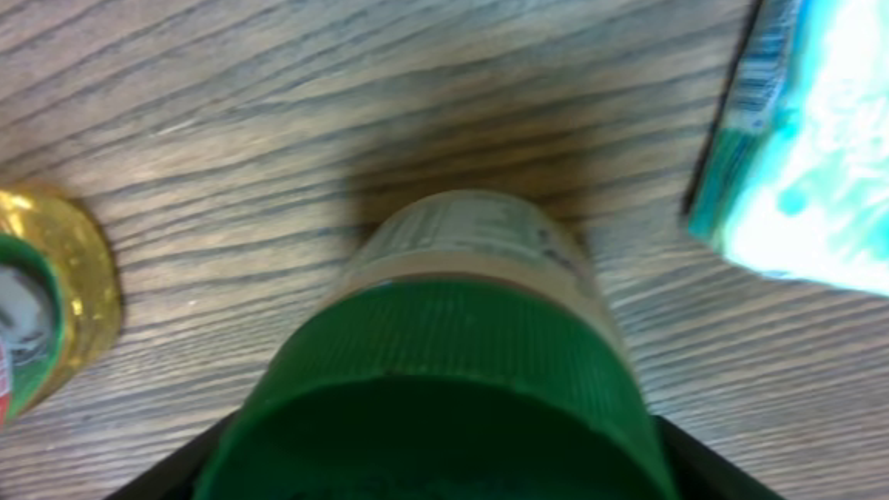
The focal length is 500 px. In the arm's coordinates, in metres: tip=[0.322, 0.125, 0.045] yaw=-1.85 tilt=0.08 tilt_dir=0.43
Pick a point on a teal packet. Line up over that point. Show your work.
Teal packet: pixel (828, 201)
Where the gripper would land: (471, 311)
Gap right in the image ≈ 0.071 m
Gap up in the image ≈ 0.041 m
Image right, in the arm's axes = (cos(yaw), sin(yaw)) = (cos(-1.85), sin(-1.85)) = (-0.276, -0.961)
Image up, in the arm's axes = (-sin(yaw), cos(yaw)) = (0.961, -0.276)
Move = gap right × image right + gap up × image up = 0.071 × (-0.276, -0.961) + 0.041 × (0.961, -0.276) = (0.020, -0.080) m
Target = tip + move = (0.322, 0.125) + (0.020, -0.080) = (0.342, 0.045) m
Length of the move = √(0.020² + (-0.080)²) = 0.082 m
Lined up to begin with (within 0.02 m)? 0.082 ≥ 0.02, so no
